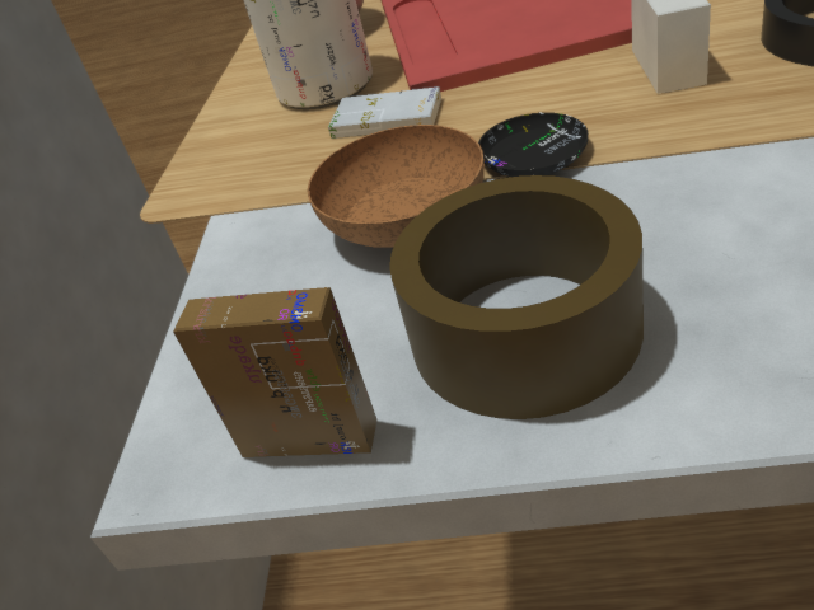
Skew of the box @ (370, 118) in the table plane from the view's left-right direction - 10°
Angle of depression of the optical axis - 40°
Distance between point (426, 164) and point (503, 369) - 0.188 m
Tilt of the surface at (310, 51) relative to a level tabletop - 90°
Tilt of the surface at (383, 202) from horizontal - 0°
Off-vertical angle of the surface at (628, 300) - 0°
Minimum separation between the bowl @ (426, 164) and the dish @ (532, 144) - 0.013 m
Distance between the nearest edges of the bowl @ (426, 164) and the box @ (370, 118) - 0.053 m
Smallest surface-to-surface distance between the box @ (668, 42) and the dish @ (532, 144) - 0.060 m
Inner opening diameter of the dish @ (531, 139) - 0.060 m
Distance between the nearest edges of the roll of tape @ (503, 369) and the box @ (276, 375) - 0.026 m
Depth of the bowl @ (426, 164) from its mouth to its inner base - 0.025 m
